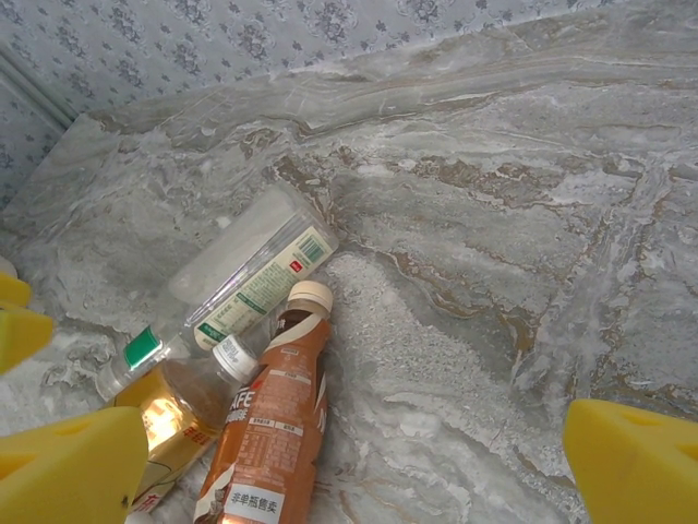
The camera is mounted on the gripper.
1. Sliding a ruler held flat across the picture from its top edge downward, which of the white cap at (309, 289) or the brown bottle at (260, 477) does the ruler reach first?
The white cap.
2. To bring the brown bottle at (260, 477) and the gripper together by moving only the brown bottle at (260, 477), which way should it go in the camera view: right or left?
Right.
